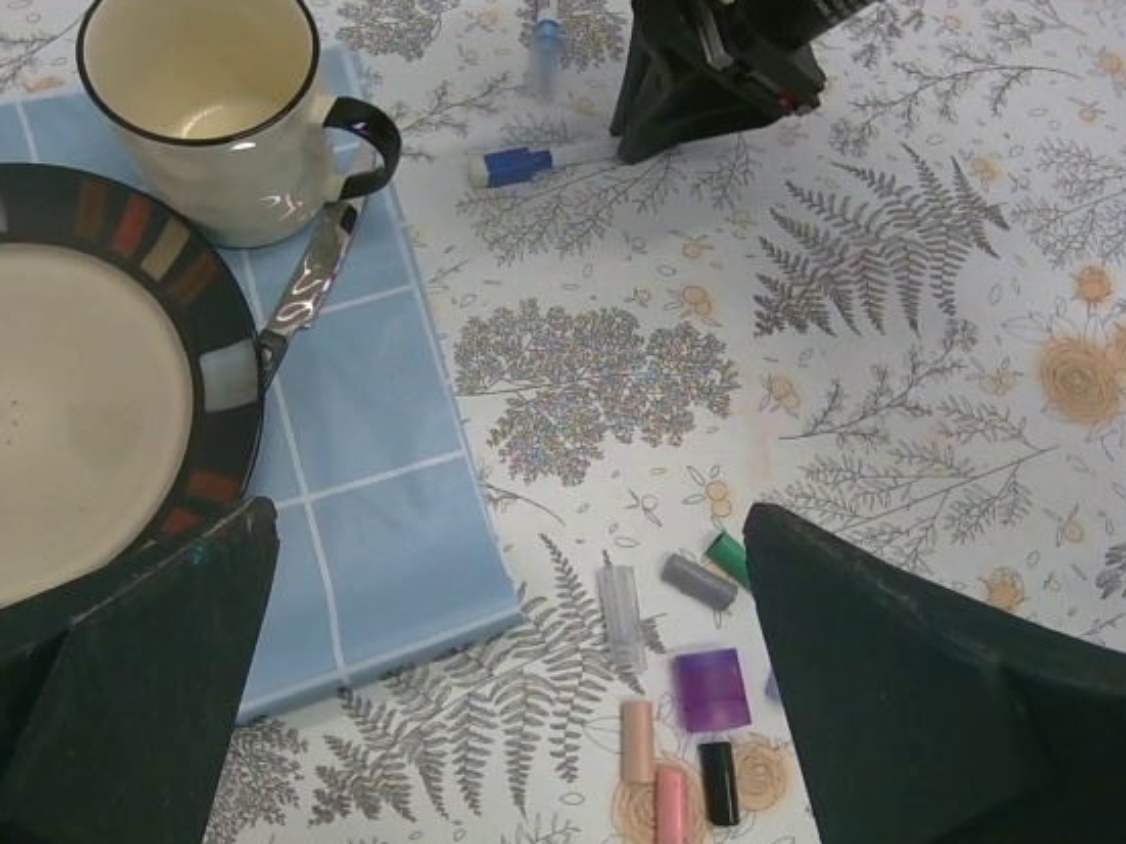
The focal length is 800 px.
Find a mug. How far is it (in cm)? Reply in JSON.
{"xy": [199, 48], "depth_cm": 33.9}
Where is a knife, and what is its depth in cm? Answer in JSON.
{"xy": [299, 305], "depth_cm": 36.2}
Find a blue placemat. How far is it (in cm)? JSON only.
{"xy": [391, 579], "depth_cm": 33.1}
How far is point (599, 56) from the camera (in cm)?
42.2
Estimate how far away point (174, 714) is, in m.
0.11
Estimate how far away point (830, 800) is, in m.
0.11
